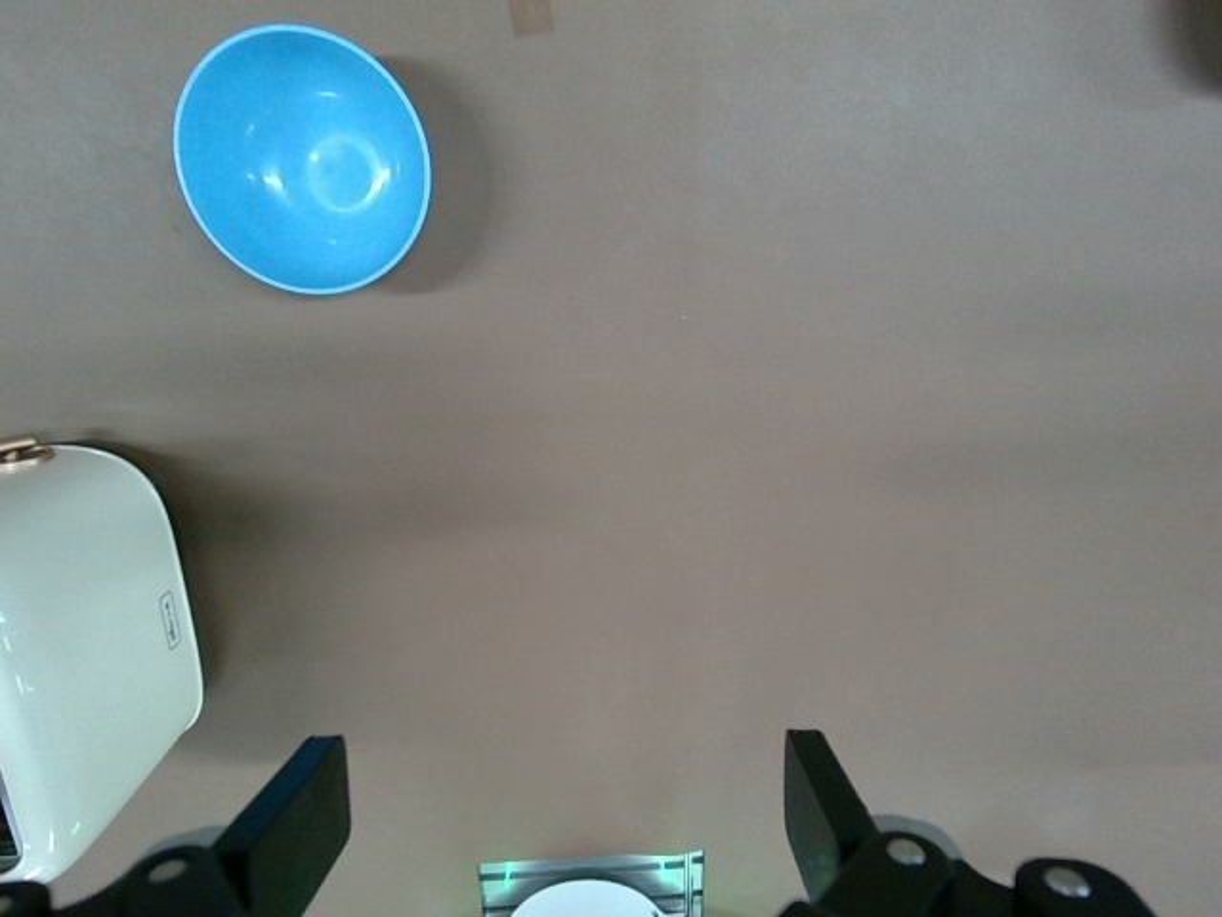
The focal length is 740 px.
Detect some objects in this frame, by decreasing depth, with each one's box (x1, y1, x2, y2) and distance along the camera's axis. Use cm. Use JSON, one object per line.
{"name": "blue bowl", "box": [174, 25, 432, 294], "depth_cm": 43.9}
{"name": "white toaster", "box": [0, 439, 202, 883], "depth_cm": 43.5}

